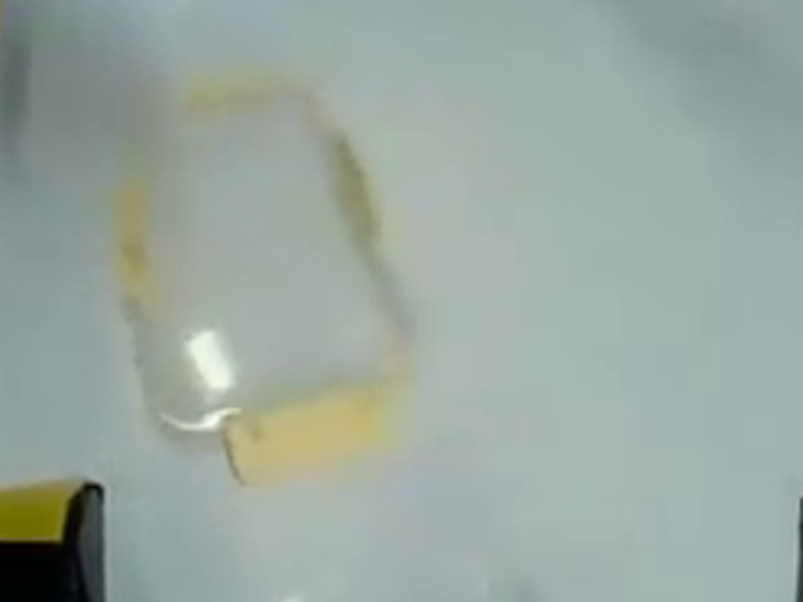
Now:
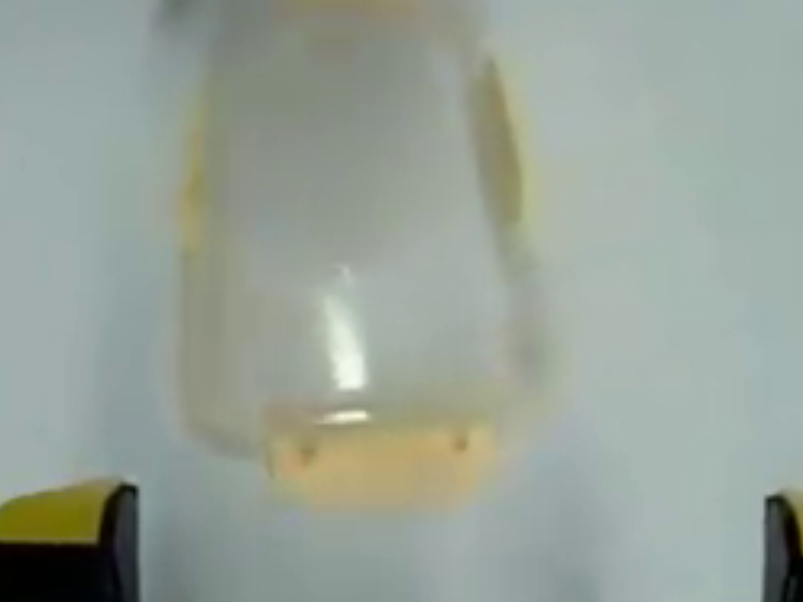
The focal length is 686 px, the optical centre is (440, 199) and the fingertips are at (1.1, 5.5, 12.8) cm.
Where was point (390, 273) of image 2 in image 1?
[285, 291]
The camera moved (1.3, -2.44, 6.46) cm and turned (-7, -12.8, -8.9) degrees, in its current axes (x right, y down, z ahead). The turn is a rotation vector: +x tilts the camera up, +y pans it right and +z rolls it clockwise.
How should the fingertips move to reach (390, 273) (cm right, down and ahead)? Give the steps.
Match in image 1: (285, 291)
Lens distortion: small
Corrected for the turn = (285, 291) rotated by (7, 12.8, 8.9) degrees = (435, 193)
Disparity in y = 193 - 273 = -80 px
Pixels from centre = 193 - 199 = -6 px
Depth = (focal length * move down - pixels from centre * move ahead) / disparity = (686 * (-2.44) - (-6) * 6.46) / (-80) = (-1673.84 - (-38.76)) / (-80) = -1635.08 / (-80) = 20.4 cm
Right of the camera = (x - centre x) * depth / focal length = (390 - 440) * 20.4 / 686 = -1.5 cm
Down from the camera = (y - centre y) * depth / focal length = (273 - 199) * 20.4 / 686 = 2.2 cm
Offset = (right, down, depth) - fingertips = (-1.5, 2.2, 20.4) - (1.1, 5.5, 12.8) = (-2.6, -3.3, 7.6) cm
Between the fingers? no
